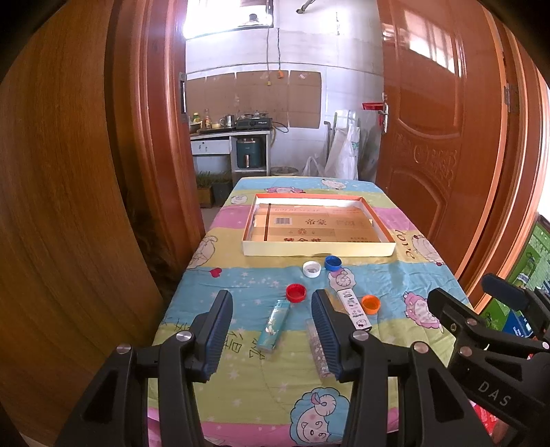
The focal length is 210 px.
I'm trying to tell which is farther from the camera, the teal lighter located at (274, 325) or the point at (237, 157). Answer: It would be the point at (237, 157).
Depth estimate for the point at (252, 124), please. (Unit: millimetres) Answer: 1569 mm from the camera.
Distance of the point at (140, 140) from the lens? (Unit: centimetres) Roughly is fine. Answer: I'd say 23 cm.
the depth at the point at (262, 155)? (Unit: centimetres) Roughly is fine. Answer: The point at (262, 155) sits about 184 cm away.
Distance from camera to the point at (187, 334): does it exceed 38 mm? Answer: yes
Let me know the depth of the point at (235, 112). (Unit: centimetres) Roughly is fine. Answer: 194 cm.
